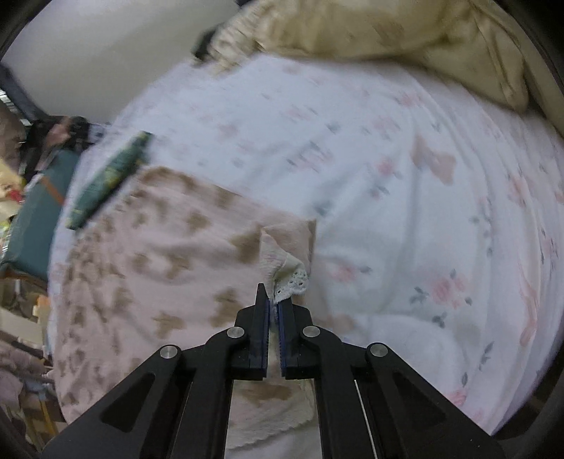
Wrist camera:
The distance from the camera to the spot at (159, 286) is 24 cm.
Compared with the spot at (302, 280), the spot at (110, 166) is farther from the lens by 27 cm.
Of the spot at (283, 179) and the spot at (407, 290), the one in front from the camera's view is the spot at (407, 290).
The distance from the camera to the spot at (103, 130) comes out to 87 cm.
Going straight from the spot at (103, 130) to the spot at (159, 286) covers 126 cm.
In this image, the depth of the spot at (433, 161) is roughly 18 cm.
